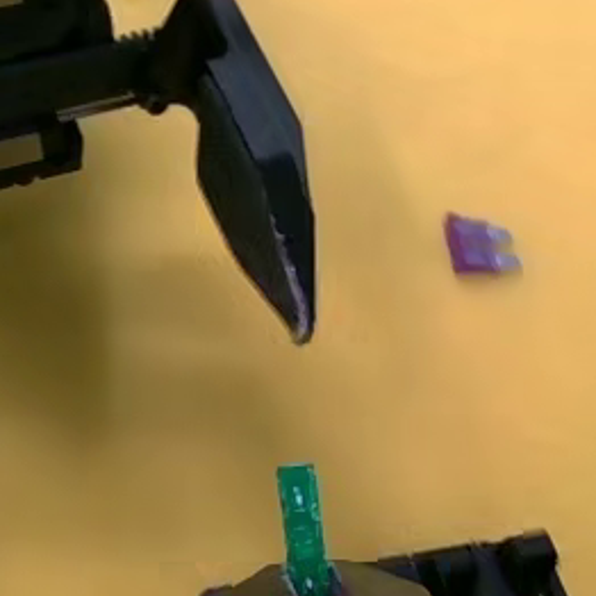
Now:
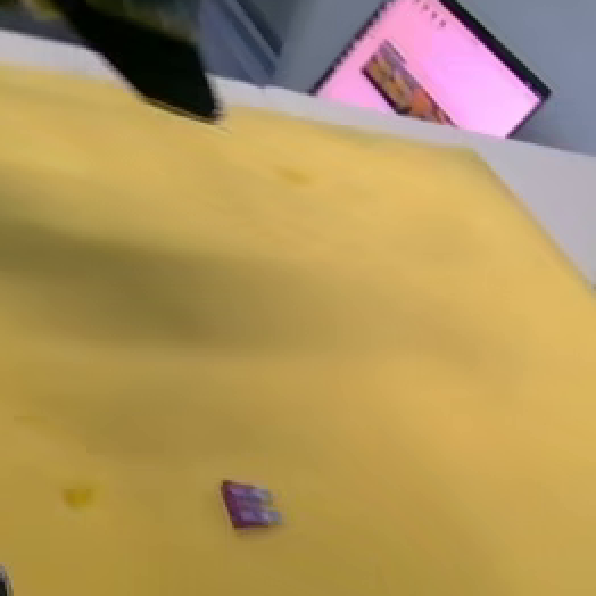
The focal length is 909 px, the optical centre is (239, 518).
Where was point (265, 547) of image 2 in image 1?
[493, 296]
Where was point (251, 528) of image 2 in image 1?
[477, 274]
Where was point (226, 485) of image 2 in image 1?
[451, 220]
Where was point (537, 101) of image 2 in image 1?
out of view
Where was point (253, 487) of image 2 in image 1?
[487, 225]
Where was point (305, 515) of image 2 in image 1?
[552, 259]
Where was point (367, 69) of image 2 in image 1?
out of view
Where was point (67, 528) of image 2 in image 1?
hidden
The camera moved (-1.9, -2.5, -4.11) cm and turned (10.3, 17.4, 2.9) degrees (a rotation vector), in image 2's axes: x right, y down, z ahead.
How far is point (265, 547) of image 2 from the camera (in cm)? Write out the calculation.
Match in image 1: (493, 296)
Lens distortion: small
Without the rotation = (493, 296) rotated by (-10.3, -17.4, -2.9) degrees = (200, 464)
Shift in y = 464 − 547 = -83 px
Pixels from centre = 464 − 518 = -54 px
Depth = (focal length × move down − pixels from centre × move ahead) ÷ shift = (909 × (-2.5) − (-54) × (-4.11)) ÷ (-83) = (-2272.5 − 221.94) ÷ (-83) = -2494.44 ÷ (-83) = 30.1 cm
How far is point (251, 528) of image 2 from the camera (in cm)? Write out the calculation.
Match in image 1: (477, 274)
Lens distortion: small
Without the rotation = (477, 274) rotated by (-10.3, -17.4, -2.9) degrees = (184, 444)
Shift in y = 444 − 528 = -84 px
Pixels from centre = 444 − 518 = -74 px
Depth = (focal length × move down − pixels from centre × move ahead) ÷ shift = (909 × (-2.5) − (-74) × (-4.11)) ÷ (-84) = (-2272.5 − 304.14) ÷ (-84) = -2576.64 ÷ (-84) = 30.7 cm
